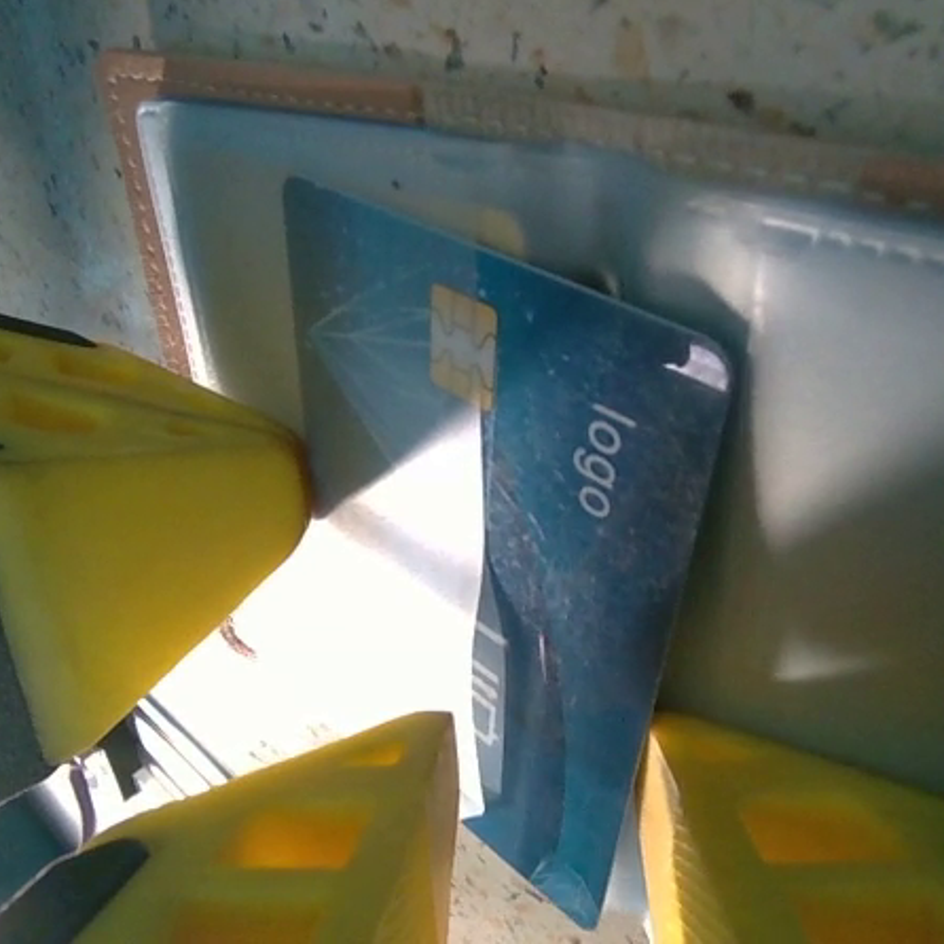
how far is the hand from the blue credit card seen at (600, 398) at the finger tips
About 4.3 centimetres.
